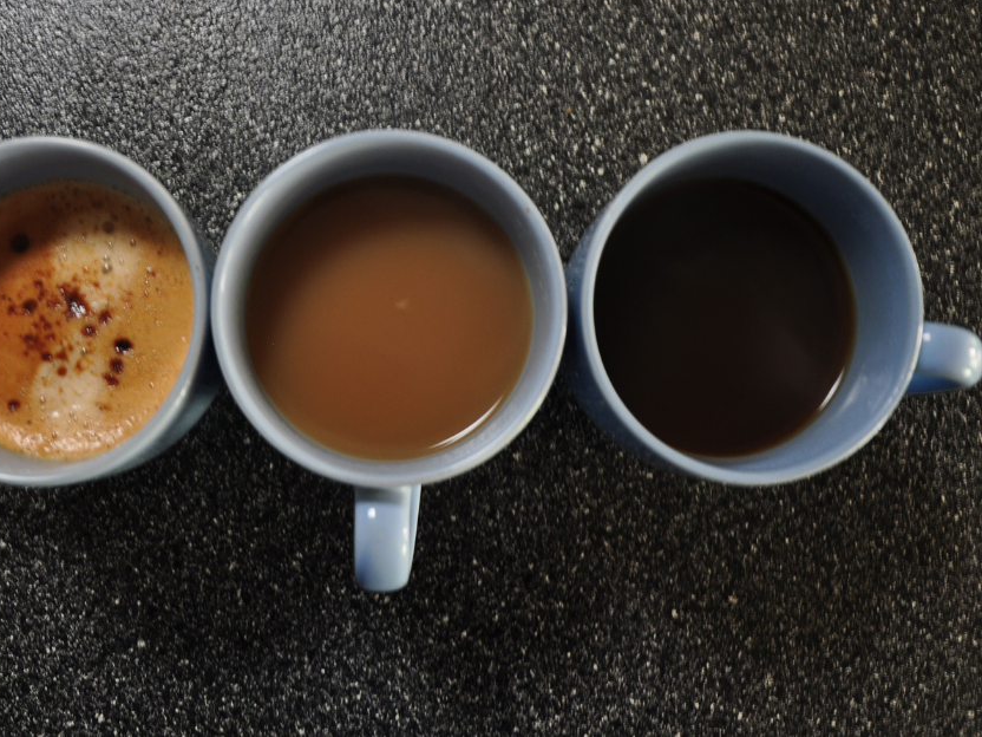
teleop here, will the ceramic mug at (390, 476) fit between the pads at 17 cm open? (yes/no)
Answer: Yes.
Let's figure out how wide the mug with black coffee at (751, 313) is.
Answer: Just about 8.8 cm.
Given the ceramic mug at (390, 476) and the mug with black coffee at (751, 313), return the one farther from the camera.
Answer: The mug with black coffee, by depth.
Based on this photo, what's the distance between the ceramic mug at (390, 476) and the mug with black coffee at (751, 313)?
Answer: Somewhere around 10.9 cm.
